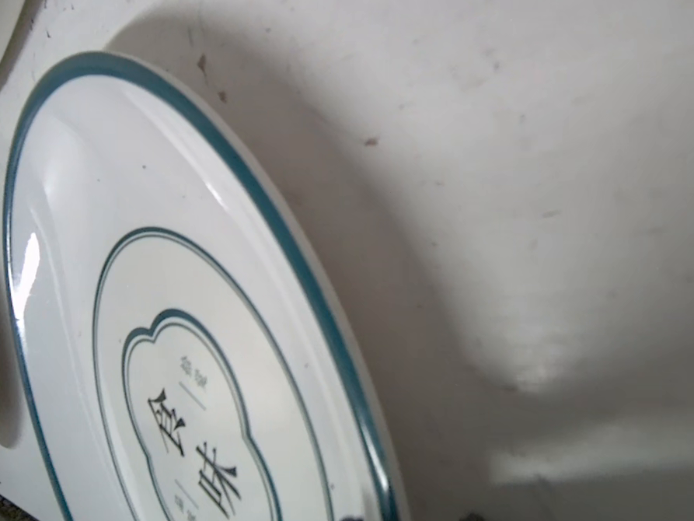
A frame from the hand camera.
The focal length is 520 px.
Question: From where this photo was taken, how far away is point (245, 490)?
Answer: The image puts point (245, 490) at a depth of 13.7 centimeters.

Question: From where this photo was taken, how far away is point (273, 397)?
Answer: The image puts point (273, 397) at a depth of 11.9 centimeters.

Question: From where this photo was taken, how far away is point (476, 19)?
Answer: The image puts point (476, 19) at a depth of 7.0 centimeters.

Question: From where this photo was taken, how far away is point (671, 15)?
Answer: The image puts point (671, 15) at a depth of 5.3 centimeters.

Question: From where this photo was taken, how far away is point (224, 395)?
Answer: The image puts point (224, 395) at a depth of 13.4 centimeters.

